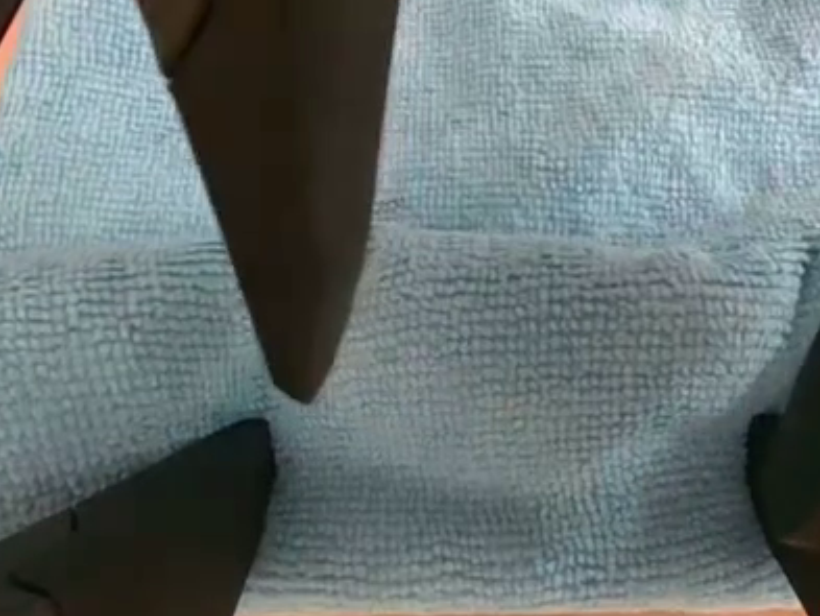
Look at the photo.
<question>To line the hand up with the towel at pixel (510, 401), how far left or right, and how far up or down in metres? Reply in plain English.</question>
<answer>0.004 m left and 0.011 m up, roughly.</answer>
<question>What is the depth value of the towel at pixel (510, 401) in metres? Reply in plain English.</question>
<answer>It's roughly 0.103 m from the lens.</answer>
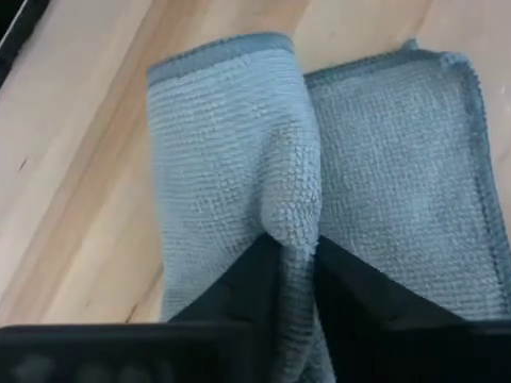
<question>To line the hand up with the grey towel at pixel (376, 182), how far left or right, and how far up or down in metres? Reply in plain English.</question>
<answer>0.025 m right and 0.019 m up, roughly.</answer>
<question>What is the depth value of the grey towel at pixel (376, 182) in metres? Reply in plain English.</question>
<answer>It's roughly 0.114 m from the lens.</answer>
